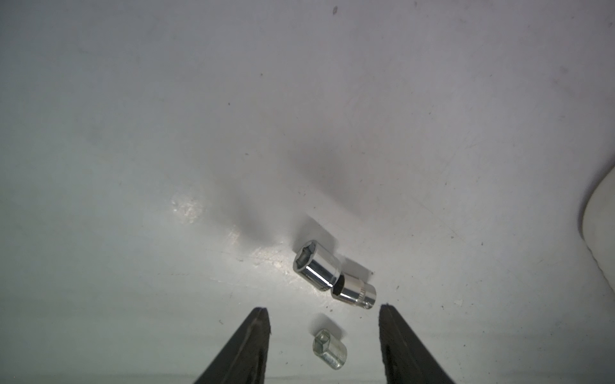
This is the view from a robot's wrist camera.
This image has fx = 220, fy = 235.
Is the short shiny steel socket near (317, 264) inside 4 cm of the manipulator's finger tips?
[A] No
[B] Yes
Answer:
[B]
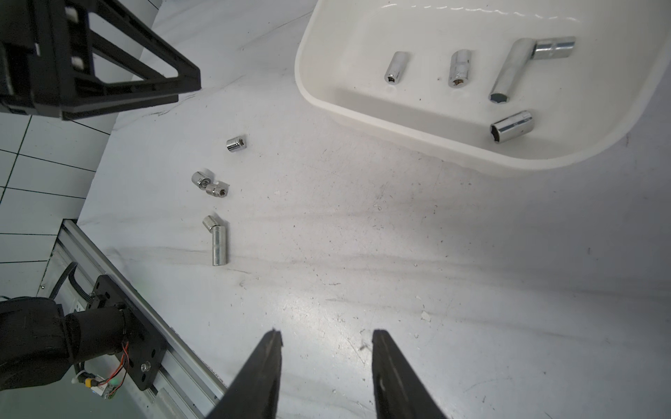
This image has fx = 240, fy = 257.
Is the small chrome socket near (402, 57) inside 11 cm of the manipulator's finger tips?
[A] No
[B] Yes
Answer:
[A]
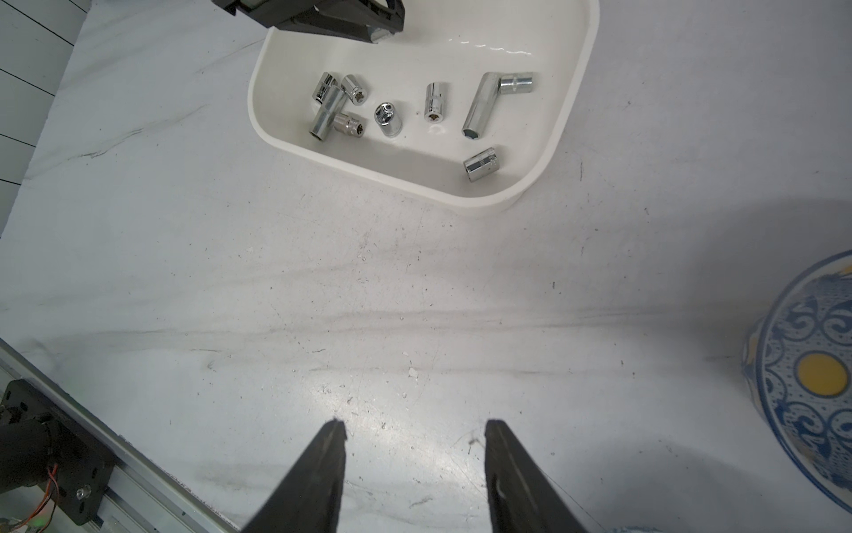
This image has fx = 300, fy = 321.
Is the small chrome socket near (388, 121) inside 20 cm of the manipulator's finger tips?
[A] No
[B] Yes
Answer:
[A]
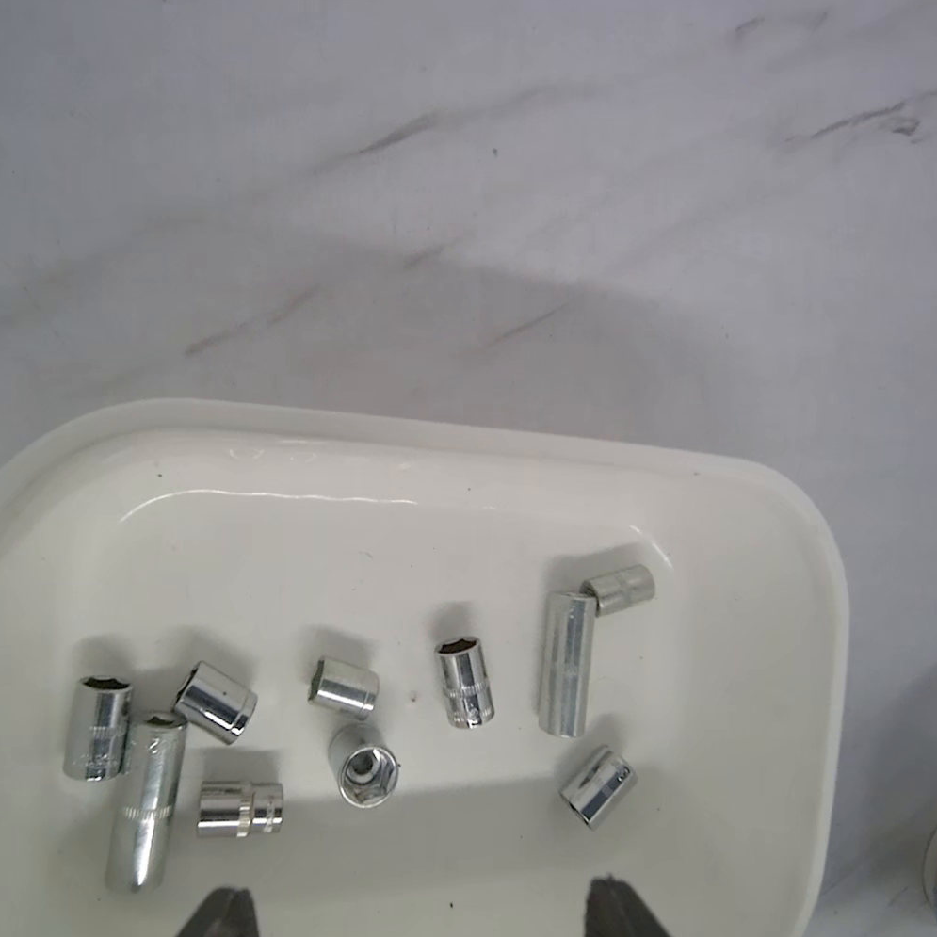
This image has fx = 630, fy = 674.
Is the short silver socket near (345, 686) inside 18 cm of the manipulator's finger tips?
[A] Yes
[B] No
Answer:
[A]
